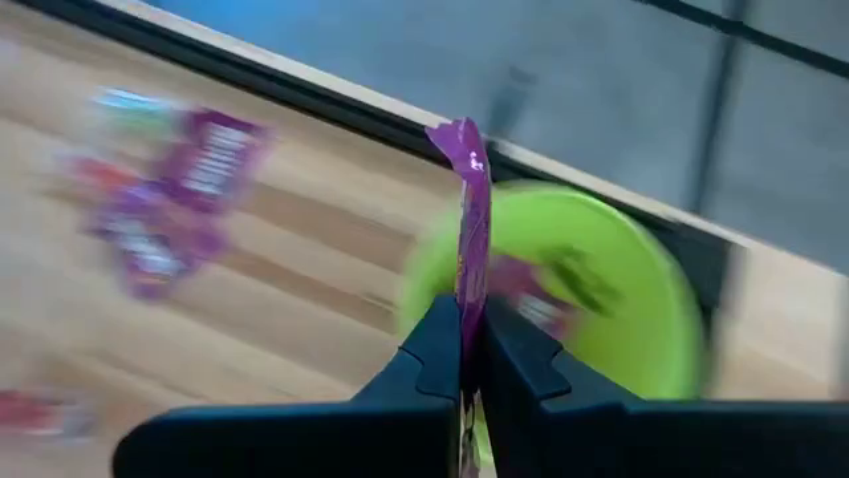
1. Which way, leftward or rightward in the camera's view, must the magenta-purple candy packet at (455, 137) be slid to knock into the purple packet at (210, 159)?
leftward
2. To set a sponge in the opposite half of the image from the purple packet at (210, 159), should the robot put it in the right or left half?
right
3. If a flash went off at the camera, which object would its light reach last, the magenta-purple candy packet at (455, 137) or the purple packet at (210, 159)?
the purple packet
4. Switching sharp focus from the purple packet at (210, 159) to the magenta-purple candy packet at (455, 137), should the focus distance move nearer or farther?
nearer
